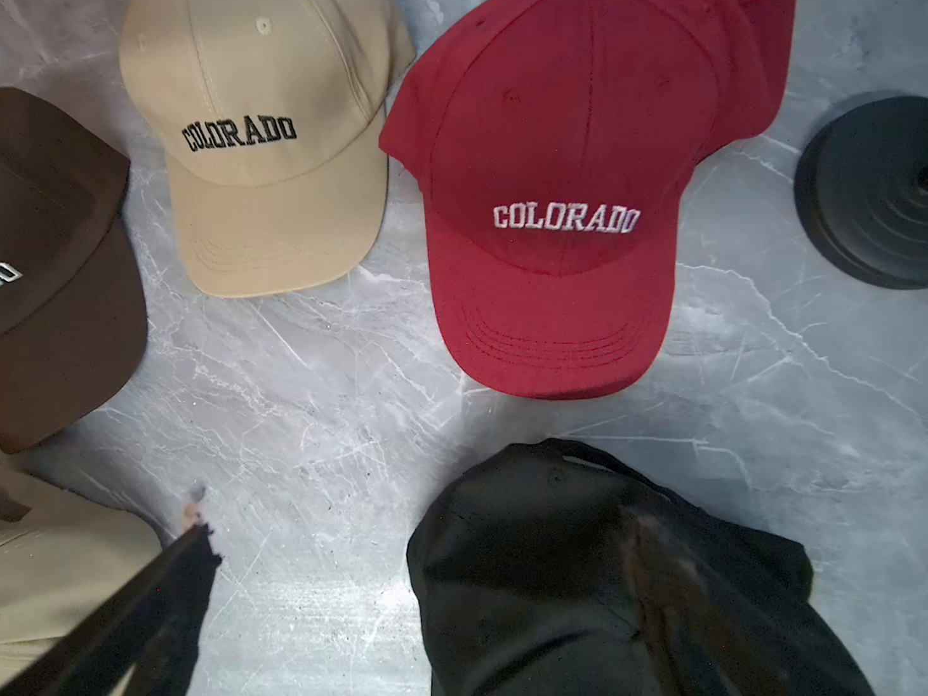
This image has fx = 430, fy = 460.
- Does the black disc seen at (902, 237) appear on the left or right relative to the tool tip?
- right
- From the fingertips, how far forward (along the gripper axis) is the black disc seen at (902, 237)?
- 0.188 meters
